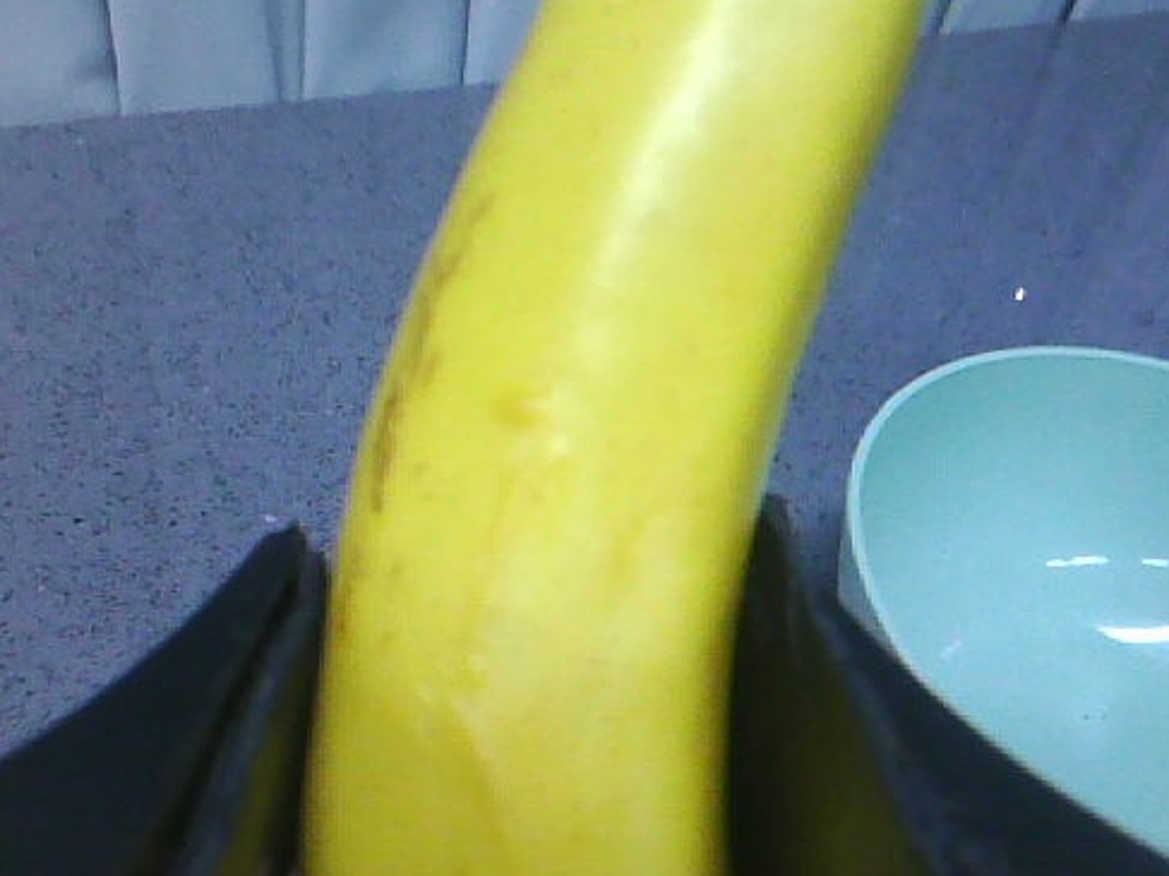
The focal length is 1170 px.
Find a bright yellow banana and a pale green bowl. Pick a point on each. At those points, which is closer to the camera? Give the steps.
Bright yellow banana: pixel (596, 447), depth ≈ 9.6 cm
Pale green bowl: pixel (1088, 589), depth ≈ 40.2 cm
Compare the depths: 9.6 < 40.2
Closer to the camera: bright yellow banana
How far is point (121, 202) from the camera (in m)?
0.551
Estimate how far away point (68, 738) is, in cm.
7.8
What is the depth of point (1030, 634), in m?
0.397
